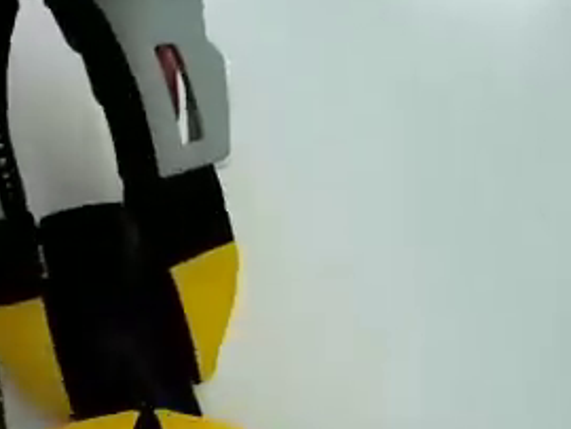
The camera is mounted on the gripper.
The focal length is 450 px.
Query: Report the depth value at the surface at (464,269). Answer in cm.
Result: That's 19.0 cm.
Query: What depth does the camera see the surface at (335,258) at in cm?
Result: I'd say 17.8 cm.
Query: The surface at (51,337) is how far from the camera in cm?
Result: Depth: 10.3 cm.
